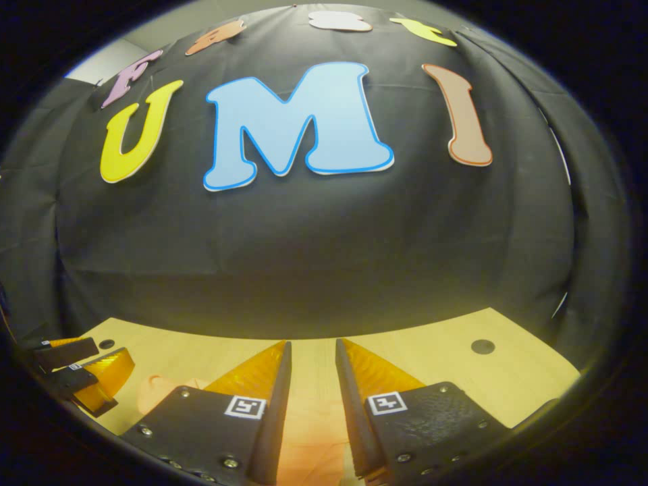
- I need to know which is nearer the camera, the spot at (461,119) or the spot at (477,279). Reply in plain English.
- The nearer one is the spot at (461,119).
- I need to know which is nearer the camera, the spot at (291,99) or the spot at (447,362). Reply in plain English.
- The nearer one is the spot at (447,362).
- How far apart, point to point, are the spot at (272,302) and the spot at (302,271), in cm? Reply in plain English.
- Roughly 9.0 centimetres in a straight line.
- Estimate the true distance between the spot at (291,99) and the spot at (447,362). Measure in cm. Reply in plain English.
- It's about 61.6 centimetres.
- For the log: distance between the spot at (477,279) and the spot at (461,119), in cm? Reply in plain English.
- 40.4 centimetres or so.
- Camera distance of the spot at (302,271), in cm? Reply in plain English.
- I'd say 37.0 centimetres.
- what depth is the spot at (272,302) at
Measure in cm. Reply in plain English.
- The depth is 37.8 centimetres.
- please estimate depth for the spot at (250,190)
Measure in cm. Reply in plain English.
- About 34.7 centimetres from the camera.
